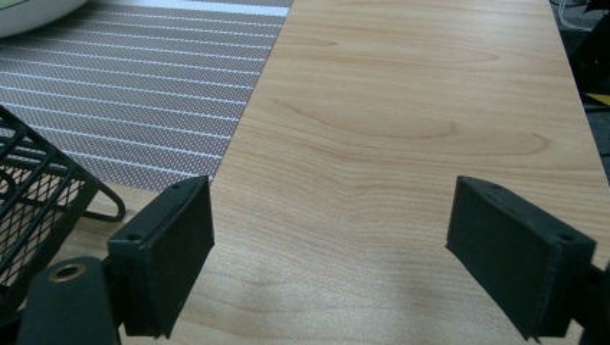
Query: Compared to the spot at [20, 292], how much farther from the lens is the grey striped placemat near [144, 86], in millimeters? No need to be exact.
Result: Around 108 millimetres.
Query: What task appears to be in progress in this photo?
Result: The gripper is open above a clear area of the table and holds nothing, so the specific task cannot be determined.
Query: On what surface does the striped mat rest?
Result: On a wood-grain tabletop.
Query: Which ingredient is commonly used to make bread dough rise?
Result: Yeast.
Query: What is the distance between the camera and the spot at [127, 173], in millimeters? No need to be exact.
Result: Around 157 millimetres.
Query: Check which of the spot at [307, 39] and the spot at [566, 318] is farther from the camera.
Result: The spot at [307, 39].
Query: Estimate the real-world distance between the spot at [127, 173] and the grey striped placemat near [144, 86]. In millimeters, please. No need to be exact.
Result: Around 63 millimetres.
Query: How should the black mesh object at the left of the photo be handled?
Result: It should be grasped gently by its rim or frame and kept level to avoid spilling any contents.
